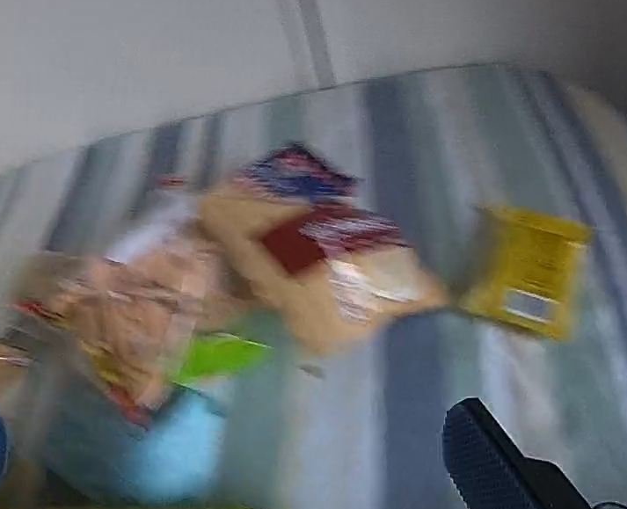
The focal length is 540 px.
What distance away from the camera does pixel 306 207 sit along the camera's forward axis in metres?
0.220

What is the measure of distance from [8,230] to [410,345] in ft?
0.921

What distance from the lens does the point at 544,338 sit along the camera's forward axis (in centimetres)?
22.0

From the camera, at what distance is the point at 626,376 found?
0.656 ft

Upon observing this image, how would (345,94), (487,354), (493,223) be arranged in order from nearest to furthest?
(487,354) → (493,223) → (345,94)

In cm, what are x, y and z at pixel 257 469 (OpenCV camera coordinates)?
(-2.0, 8.4, 19.8)

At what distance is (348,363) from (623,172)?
20.0cm

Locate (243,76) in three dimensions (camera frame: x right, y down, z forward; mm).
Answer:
(-46, -122, 355)

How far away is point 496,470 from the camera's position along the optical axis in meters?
0.088

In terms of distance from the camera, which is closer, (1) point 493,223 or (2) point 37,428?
(2) point 37,428

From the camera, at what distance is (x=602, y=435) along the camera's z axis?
0.605 ft

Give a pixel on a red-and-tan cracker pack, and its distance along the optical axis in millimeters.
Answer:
(331, 269), 199 millimeters

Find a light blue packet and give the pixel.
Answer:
[156,454]

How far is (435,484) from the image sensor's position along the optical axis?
7.31 inches

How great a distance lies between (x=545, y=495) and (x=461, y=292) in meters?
0.168

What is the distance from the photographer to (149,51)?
0.334 m

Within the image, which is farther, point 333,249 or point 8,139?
point 8,139

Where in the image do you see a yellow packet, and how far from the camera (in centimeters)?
(525, 269), 24.3 centimeters

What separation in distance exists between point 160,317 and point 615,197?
9.58 inches

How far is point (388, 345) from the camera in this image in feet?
0.747
